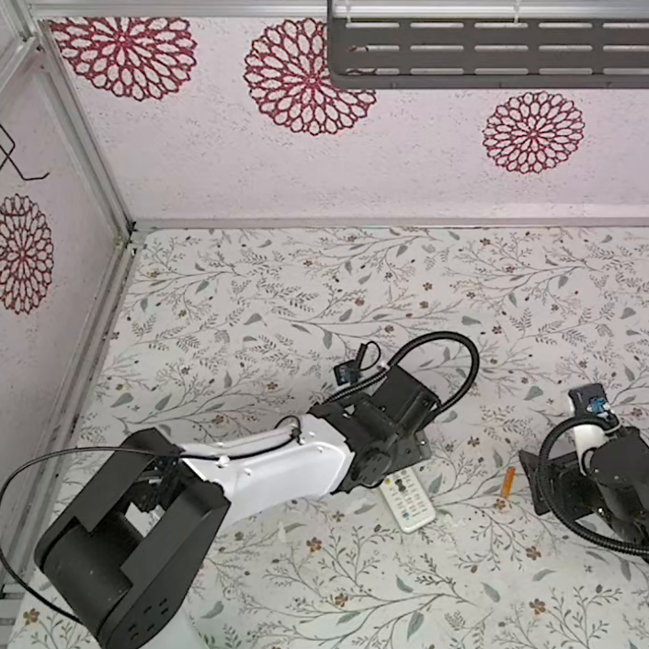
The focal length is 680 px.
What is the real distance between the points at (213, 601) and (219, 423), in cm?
24.6
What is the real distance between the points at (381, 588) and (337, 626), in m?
0.067
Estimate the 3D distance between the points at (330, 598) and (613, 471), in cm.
41.1
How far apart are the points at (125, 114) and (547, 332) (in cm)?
76.3
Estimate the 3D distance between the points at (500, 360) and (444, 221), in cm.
33.1
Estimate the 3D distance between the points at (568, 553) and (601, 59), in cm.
66.6
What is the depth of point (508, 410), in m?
0.994
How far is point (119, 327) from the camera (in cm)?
109.4
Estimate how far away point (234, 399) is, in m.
1.020
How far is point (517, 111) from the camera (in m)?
1.115
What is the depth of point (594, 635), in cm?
80.5
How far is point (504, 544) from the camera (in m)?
0.870
